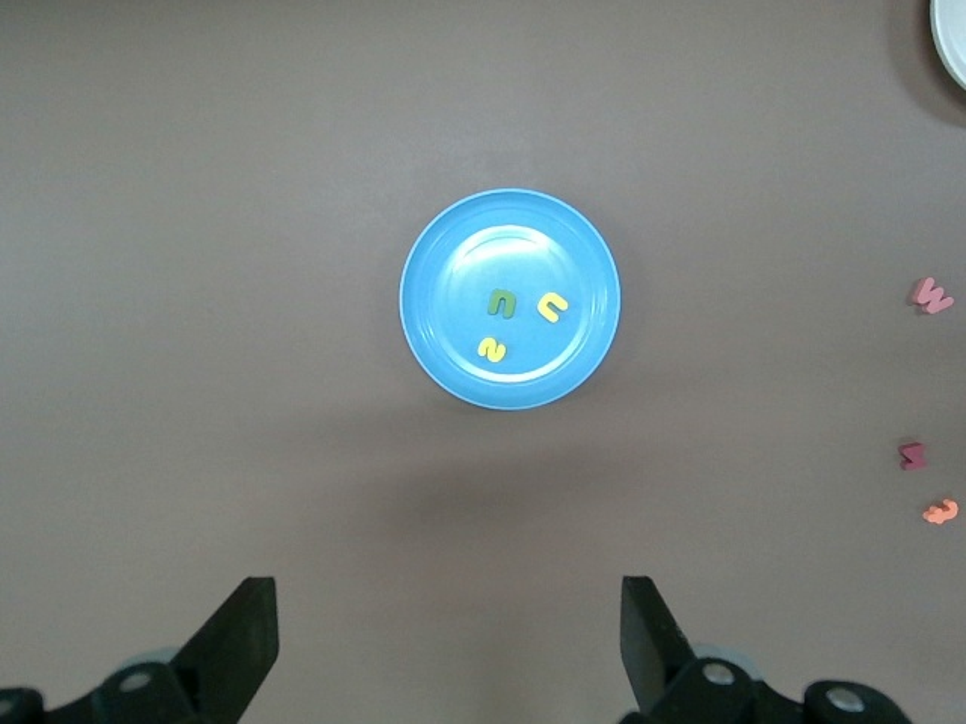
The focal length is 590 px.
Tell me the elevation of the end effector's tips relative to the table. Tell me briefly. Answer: I'd estimate 398 millimetres.
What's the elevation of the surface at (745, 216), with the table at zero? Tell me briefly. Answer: It's 0 millimetres up.
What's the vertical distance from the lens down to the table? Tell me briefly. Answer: It's 551 millimetres up.
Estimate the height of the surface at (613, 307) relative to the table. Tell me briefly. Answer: Its height is 23 millimetres.
